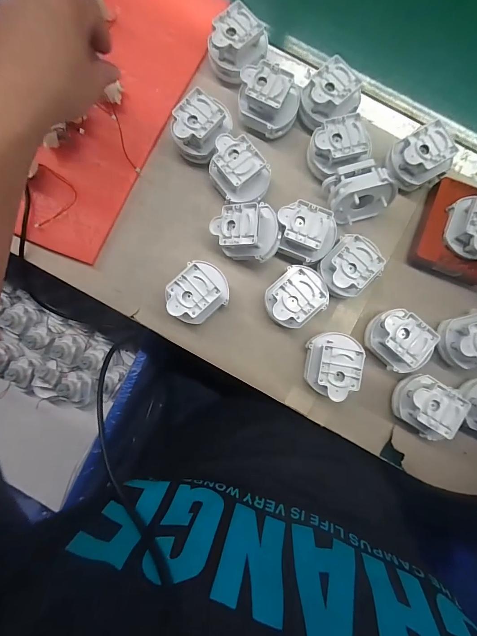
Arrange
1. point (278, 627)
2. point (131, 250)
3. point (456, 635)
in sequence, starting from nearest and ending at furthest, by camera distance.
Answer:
point (278, 627), point (456, 635), point (131, 250)

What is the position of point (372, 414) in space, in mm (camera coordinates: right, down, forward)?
(161, 116, 384)

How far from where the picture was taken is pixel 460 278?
1.235 ft

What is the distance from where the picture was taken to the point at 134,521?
0.226 meters

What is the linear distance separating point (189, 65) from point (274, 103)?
135 millimetres

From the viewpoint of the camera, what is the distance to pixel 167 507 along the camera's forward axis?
0.245m

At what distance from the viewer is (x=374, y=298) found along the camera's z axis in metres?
0.387

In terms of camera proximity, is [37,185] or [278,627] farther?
[37,185]

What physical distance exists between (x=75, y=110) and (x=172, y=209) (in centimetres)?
14.2

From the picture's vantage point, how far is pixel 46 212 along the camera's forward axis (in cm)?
38.2

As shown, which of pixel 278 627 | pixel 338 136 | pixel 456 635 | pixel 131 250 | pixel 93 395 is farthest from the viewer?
pixel 93 395

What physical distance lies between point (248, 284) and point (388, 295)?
6.73 inches

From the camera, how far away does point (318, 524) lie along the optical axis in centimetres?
25.6

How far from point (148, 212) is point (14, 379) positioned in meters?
0.479

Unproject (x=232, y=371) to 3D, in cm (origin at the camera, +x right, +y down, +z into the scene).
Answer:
(-0.8, 6.4, 38.4)

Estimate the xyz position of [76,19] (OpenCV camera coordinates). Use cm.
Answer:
(-12.4, -22.8, 24.3)

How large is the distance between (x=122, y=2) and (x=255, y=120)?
22.0 centimetres

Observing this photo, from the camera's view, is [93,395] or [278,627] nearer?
[278,627]

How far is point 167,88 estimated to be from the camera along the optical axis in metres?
0.395

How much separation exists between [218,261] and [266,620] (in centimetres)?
31.8

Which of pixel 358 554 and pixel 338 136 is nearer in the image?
pixel 358 554

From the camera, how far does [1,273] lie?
0.280 metres

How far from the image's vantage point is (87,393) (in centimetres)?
65.6
